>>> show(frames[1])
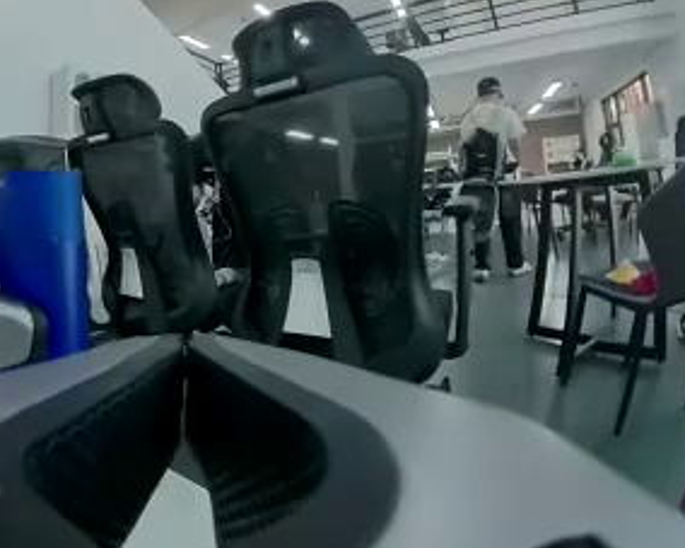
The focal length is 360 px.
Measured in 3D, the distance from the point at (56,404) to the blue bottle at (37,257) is 8.5 centimetres.
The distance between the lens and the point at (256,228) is 87.9 centimetres.
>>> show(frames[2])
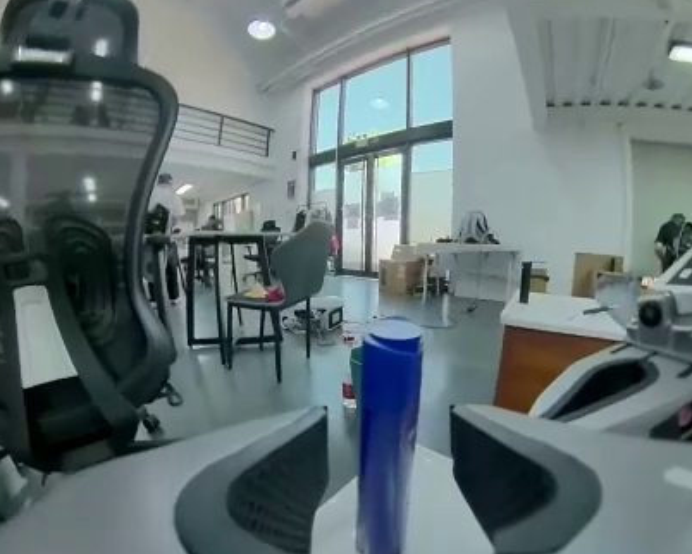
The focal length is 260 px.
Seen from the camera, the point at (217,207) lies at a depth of 645.0 centimetres.
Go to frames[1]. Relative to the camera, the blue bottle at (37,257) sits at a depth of 10.8 centimetres.
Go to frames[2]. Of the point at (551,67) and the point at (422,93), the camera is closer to the point at (551,67).
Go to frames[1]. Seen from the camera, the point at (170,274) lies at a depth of 103.5 centimetres.
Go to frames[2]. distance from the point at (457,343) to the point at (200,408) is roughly 166.8 centimetres
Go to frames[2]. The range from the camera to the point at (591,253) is 231.5 centimetres.
